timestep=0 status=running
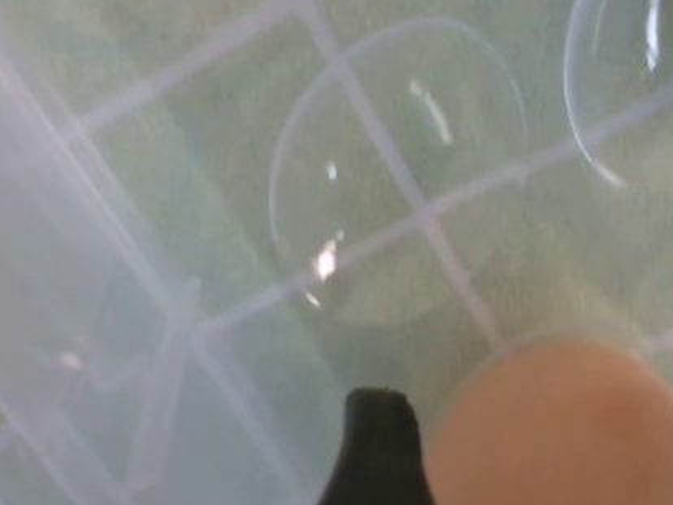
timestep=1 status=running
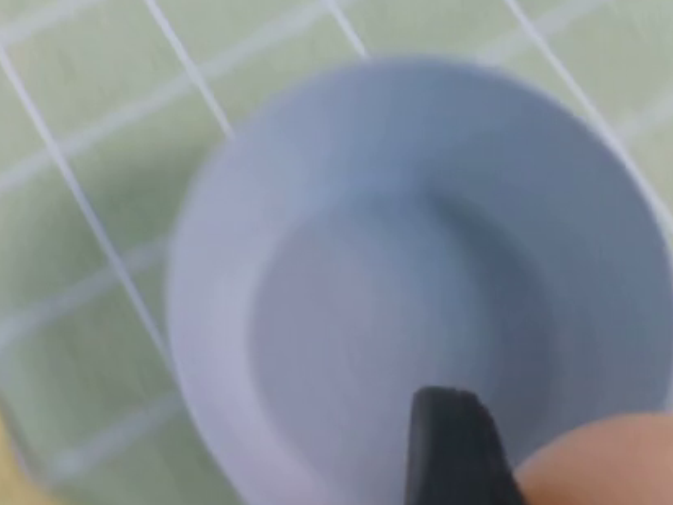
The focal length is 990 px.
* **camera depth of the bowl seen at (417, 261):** 29 centimetres.
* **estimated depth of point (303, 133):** 27 centimetres.
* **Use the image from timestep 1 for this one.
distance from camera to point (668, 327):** 25 centimetres.
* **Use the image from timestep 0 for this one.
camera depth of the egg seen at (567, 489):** 14 centimetres.
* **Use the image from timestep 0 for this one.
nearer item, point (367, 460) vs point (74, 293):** Point (367, 460).
